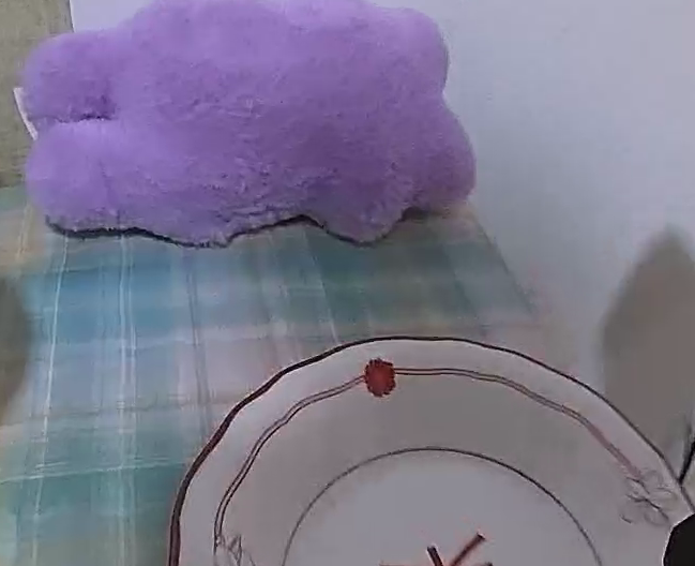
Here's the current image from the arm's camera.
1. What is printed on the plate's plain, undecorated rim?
The rim isn't plain; it has lines and a red spot.
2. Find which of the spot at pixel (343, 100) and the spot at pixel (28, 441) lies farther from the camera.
The spot at pixel (343, 100).
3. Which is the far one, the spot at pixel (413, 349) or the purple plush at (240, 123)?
The purple plush at (240, 123).
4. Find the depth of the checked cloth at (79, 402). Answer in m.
About 0.236 meters.
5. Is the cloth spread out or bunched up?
Spread out flat
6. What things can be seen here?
A fluffy purple plush, a decorated plate and a checked cloth
